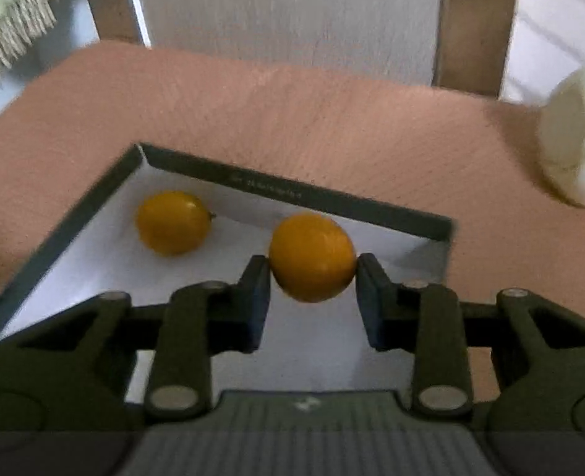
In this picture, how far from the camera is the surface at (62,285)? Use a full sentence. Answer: The distance from the camera to the surface at (62,285) is 21.4 cm.
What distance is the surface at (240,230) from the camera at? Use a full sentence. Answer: From the look of it, the surface at (240,230) is 24.1 cm from the camera.
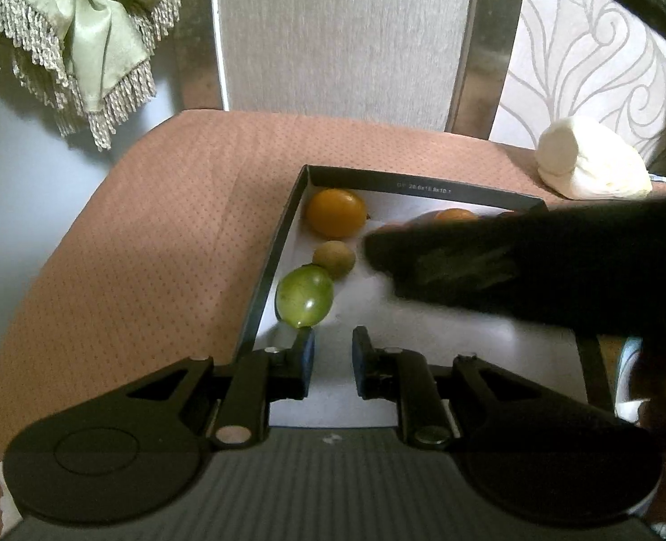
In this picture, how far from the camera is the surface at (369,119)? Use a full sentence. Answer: The distance from the camera to the surface at (369,119) is 37.9 cm.
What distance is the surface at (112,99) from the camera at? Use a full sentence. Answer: From the look of it, the surface at (112,99) is 26.2 cm from the camera.
